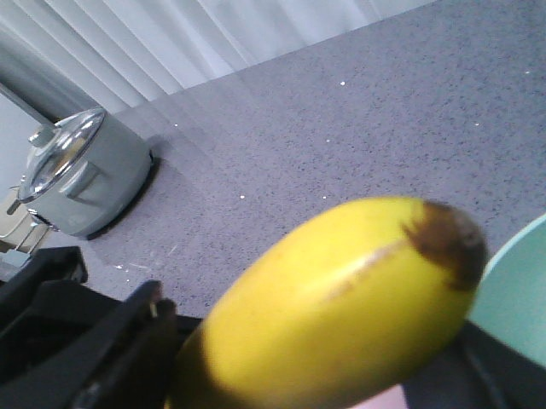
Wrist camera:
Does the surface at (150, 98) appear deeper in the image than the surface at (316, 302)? Yes.
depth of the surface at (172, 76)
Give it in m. Roughly 1.040m.
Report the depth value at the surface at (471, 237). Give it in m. Around 0.068m.
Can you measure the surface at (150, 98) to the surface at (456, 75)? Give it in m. I'd say 0.886m.
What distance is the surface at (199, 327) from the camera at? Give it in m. 0.101m.
